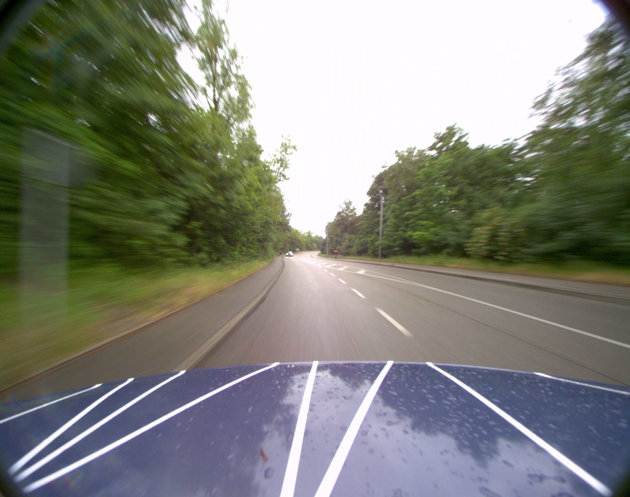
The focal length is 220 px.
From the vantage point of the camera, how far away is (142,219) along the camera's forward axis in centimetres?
574

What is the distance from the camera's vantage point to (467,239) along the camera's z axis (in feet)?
56.3

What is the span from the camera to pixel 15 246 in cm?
613

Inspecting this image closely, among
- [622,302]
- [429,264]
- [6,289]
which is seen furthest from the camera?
[429,264]

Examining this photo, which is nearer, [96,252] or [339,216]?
[96,252]

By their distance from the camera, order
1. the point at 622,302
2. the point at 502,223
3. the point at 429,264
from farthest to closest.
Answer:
the point at 429,264 → the point at 502,223 → the point at 622,302

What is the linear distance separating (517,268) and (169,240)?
53.9ft

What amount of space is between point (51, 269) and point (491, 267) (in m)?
18.5

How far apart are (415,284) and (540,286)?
400 cm

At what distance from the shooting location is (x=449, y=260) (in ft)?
54.5

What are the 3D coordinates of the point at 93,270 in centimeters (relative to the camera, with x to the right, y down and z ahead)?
(-583, 52, 580)

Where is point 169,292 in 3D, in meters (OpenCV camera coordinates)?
(-3.86, 1.10, 5.83)

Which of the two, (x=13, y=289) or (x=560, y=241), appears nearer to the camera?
(x=13, y=289)

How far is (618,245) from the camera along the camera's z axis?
8.15m

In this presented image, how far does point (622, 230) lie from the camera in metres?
8.44

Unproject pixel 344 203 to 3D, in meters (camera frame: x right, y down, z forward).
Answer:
(7.76, -13.05, 60.79)

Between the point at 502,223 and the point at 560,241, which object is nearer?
the point at 560,241

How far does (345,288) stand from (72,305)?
7687 millimetres

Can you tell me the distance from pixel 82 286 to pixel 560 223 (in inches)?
702

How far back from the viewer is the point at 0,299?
3.68 m

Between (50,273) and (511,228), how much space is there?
19204 millimetres

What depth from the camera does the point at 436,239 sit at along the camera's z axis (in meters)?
19.1

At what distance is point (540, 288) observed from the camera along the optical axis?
7401mm
